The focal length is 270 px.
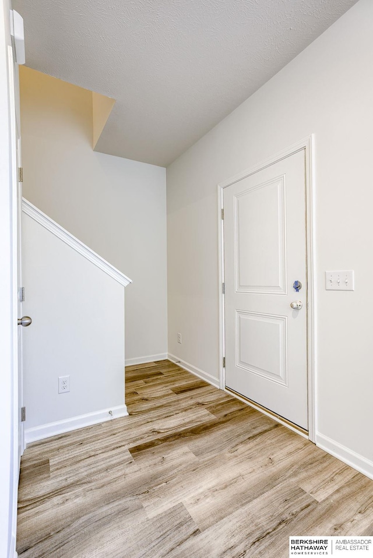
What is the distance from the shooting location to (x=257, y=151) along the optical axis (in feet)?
6.92

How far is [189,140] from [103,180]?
1.10 meters

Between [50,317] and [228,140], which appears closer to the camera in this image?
[50,317]

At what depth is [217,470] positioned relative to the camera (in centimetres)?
148

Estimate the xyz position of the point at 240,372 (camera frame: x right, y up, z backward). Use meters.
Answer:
(0.48, -0.83, -2.36)

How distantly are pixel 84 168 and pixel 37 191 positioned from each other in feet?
1.89

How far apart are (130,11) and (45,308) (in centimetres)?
186

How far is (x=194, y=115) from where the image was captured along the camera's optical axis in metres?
2.42

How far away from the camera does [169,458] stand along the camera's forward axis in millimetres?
1585

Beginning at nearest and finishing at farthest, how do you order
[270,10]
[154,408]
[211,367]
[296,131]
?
[270,10], [296,131], [154,408], [211,367]

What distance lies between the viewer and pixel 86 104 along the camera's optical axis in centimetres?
303

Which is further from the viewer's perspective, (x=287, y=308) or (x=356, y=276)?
(x=287, y=308)

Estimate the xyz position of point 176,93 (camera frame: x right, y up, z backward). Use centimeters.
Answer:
(-8, 149, -214)

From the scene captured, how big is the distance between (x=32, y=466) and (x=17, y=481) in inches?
9.1

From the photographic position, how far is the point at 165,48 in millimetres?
1724

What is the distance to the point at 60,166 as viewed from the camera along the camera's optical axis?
2906mm

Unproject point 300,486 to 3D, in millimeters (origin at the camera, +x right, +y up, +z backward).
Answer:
(583, -1060, -1359)

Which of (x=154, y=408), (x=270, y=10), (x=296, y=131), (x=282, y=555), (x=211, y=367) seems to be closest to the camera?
(x=282, y=555)

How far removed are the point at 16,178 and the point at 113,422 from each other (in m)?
1.75

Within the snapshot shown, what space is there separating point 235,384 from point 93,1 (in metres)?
2.81

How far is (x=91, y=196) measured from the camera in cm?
308

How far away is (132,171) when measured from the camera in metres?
3.34
